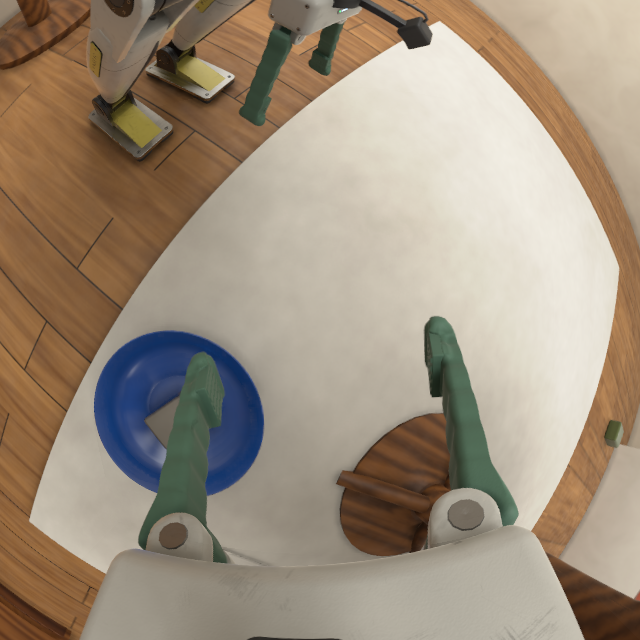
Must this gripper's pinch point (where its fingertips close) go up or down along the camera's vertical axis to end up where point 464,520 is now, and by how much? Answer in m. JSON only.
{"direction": "down", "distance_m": 0.024}

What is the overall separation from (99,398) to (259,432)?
0.939 feet

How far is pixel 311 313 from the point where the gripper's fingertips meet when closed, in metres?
0.407

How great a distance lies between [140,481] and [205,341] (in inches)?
11.33

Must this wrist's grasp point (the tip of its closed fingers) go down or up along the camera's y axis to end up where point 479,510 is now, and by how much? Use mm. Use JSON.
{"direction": "down", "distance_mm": 23}

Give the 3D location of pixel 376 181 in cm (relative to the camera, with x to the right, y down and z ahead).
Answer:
(13.0, -31.9, 62.8)

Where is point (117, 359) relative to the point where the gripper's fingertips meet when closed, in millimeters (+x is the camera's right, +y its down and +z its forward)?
(-333, 42, 235)

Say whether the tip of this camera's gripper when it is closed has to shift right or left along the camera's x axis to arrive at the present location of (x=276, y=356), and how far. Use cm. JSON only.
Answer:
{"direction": "left", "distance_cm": 8.2}

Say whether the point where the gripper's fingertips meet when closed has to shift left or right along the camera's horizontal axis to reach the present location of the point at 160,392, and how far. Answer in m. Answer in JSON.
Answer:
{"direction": "left", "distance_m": 0.294}

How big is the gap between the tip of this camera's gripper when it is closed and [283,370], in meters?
0.400

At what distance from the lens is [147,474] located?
0.428 m

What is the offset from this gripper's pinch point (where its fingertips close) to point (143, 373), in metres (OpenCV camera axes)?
(-0.318, 0.073, 0.292)

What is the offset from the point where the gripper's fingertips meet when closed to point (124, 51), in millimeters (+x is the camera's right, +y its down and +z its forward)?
(-212, -315, 2)

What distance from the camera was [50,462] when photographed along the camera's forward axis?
403 millimetres

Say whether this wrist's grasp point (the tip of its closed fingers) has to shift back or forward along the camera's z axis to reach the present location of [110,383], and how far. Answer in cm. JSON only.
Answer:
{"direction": "forward", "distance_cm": 24.3}

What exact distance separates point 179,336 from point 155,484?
27.8 cm

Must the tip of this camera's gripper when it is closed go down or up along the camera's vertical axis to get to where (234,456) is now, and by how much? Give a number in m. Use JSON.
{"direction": "down", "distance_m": 0.228}

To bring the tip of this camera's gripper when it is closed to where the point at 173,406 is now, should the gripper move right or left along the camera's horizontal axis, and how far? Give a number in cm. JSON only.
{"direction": "left", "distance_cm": 25.0}

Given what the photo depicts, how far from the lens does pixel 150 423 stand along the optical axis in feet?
1.440

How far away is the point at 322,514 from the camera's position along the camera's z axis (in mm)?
583
